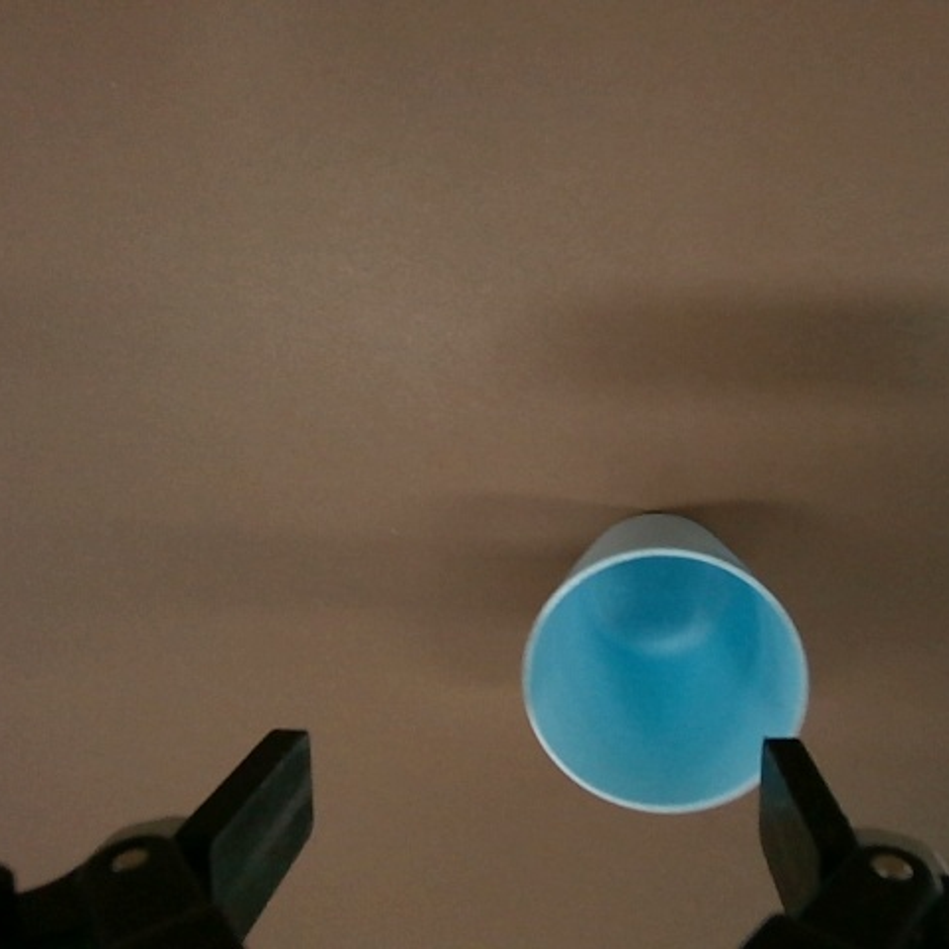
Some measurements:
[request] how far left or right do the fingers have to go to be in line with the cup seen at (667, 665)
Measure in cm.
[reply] Right: 4.0 cm
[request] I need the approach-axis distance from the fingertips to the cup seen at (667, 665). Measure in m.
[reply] Approx. 0.118 m
